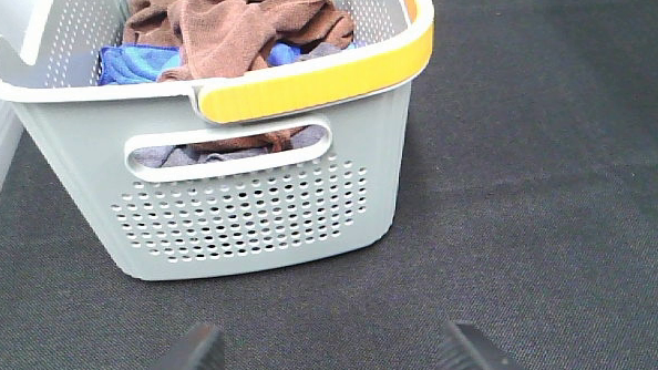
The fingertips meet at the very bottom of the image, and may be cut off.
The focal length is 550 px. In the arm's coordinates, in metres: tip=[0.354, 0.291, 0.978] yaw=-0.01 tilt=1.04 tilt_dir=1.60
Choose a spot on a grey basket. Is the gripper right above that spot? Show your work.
Grey basket: pixel (254, 211)
Spot straight below the gripper: below the image
Error right in the image ≈ -0.055 m
Error up in the image ≈ 0.186 m
Image right, in the arm's axes = (cos(yaw), sin(yaw)) = (cos(-0.01), sin(-0.01)) = (1.000, -0.010)
Image up, in the arm's axes = (-sin(yaw), cos(yaw)) = (0.010, 1.000)
Move = error right × image right + error up × image up = -0.055 × (1.000, -0.010) + 0.186 × (0.010, 1.000) = (-0.053, 0.187) m
New position = tip + move = (0.354, 0.291) + (-0.053, 0.187) = (0.301, 0.478) m
Length of the move = √((-0.053)² + 0.187²) = 0.194 m
Lined up (within 0.02 m)? 0.194 ≥ 0.02, so no
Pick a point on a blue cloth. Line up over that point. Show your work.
Blue cloth: pixel (132, 61)
Spot straight below the gripper: below the image
Error right in the image ≈ -0.180 m
Error up in the image ≈ 0.364 m
Image right, in the arm's axes = (cos(yaw), sin(yaw)) = (cos(-0.01), sin(-0.01)) = (1.000, -0.010)
Image up, in the arm's axes = (-sin(yaw), cos(yaw)) = (0.010, 1.000)
Move = error right × image right + error up × image up = -0.180 × (1.000, -0.010) + 0.364 × (0.010, 1.000) = (-0.176, 0.366) m
New position = tip + move = (0.354, 0.291) + (-0.176, 0.366) = (0.178, 0.657) m
Length of the move = √((-0.176)² + 0.366²) = 0.406 m
Lined up before moving (within 0.02 m)? 0.406 ≥ 0.02, so no
